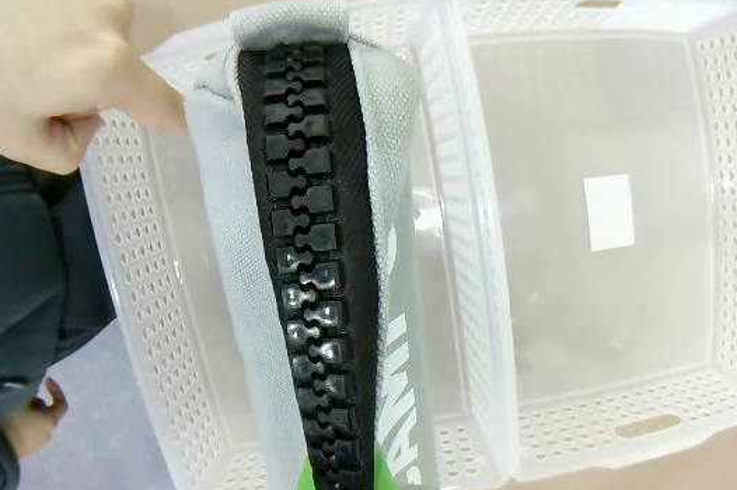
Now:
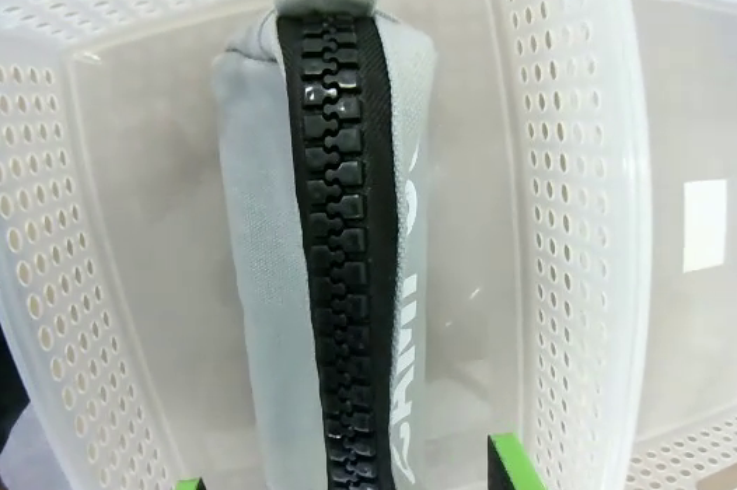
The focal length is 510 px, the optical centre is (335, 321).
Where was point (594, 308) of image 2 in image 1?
[475, 264]
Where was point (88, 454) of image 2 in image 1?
[147, 353]
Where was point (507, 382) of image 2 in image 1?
[446, 334]
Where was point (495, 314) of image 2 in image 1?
[430, 281]
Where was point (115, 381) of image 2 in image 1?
[170, 317]
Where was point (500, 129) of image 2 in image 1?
[423, 151]
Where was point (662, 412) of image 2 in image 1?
[592, 371]
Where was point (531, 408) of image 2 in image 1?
[466, 354]
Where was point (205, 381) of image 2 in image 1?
[231, 325]
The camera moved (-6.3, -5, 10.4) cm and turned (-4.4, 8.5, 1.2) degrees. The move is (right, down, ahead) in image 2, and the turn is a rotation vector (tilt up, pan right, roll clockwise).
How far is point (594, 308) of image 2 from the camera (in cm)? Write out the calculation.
Same point in image 1: (475, 264)
Lens distortion: too large to triangulate
Depth ≈ 17.9 cm
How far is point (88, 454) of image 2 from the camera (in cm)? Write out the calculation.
Same point in image 1: (147, 353)
Lens distortion: too large to triangulate
Depth ≈ 17.3 cm
